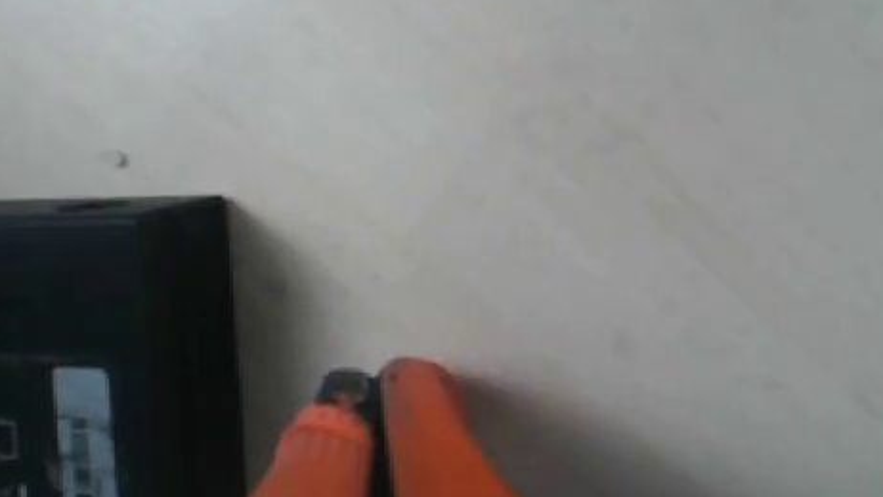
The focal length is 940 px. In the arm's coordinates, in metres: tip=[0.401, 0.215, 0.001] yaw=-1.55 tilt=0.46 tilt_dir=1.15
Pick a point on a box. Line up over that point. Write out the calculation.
Box: pixel (46, 415)
Where the gripper would land: (420, 396)
Error right in the picture ≈ -0.042 m
Error up in the picture ≈ 0.000 m
Picture right, in the arm's axes = (cos(yaw), sin(yaw)) = (cos(-1.55), sin(-1.55)) = (0.021, -1.000)
Picture up, in the arm's axes = (-sin(yaw), cos(yaw)) = (1.000, 0.021)
Move = error right × picture right + error up × picture up = -0.042 × (0.021, -1.000) + 0.000 × (1.000, 0.021) = (-0.001, 0.042) m
New position = tip + move = (0.401, 0.215) + (-0.001, 0.042) = (0.400, 0.257) m
Length of the move = √((-0.001)² + 0.042²) = 0.042 m
Lined up to begin with (within 0.02 m)? 0.042 ≥ 0.02, so no
